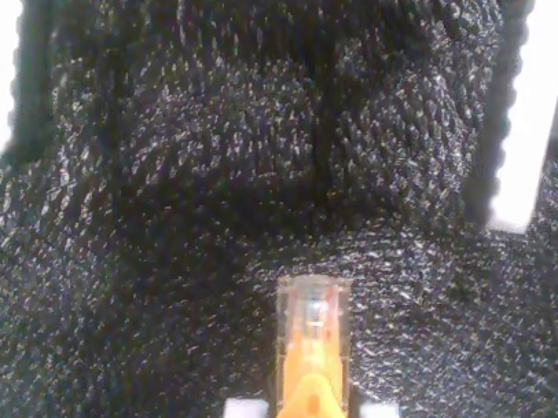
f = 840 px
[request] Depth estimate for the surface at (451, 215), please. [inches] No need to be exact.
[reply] 18 in.
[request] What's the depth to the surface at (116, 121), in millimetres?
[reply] 461 mm.
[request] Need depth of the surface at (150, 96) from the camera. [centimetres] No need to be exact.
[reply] 46 cm.
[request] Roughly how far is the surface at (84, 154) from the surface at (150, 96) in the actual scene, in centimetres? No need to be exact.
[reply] 5 cm.
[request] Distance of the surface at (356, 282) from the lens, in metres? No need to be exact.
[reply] 0.44 m.
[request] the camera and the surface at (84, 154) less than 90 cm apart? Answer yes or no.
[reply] Yes.
